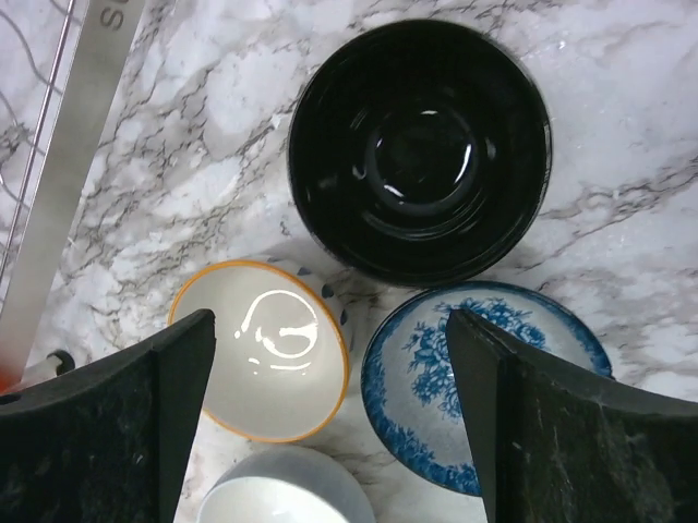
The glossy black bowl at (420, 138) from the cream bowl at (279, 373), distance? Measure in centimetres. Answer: I get 17 cm.
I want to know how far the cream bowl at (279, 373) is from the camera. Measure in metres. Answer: That's 0.29 m.
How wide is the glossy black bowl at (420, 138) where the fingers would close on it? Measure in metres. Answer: I'd estimate 0.11 m.
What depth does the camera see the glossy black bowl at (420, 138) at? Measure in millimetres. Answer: 224 mm.
